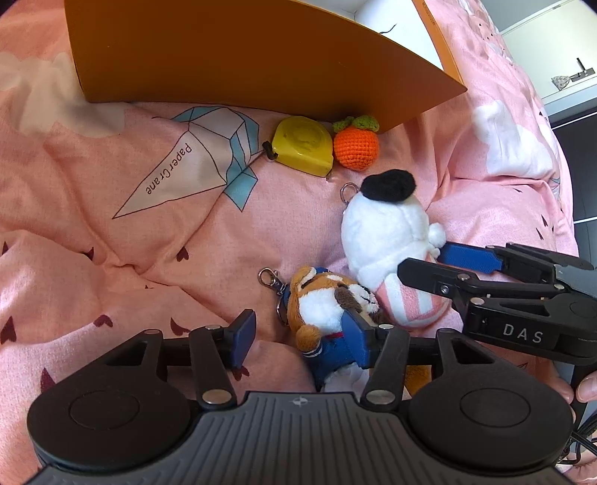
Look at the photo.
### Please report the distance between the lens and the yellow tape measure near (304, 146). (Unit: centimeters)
The camera is 22 cm from the yellow tape measure near (304, 146).

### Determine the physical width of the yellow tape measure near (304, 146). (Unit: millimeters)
Just about 54 mm.

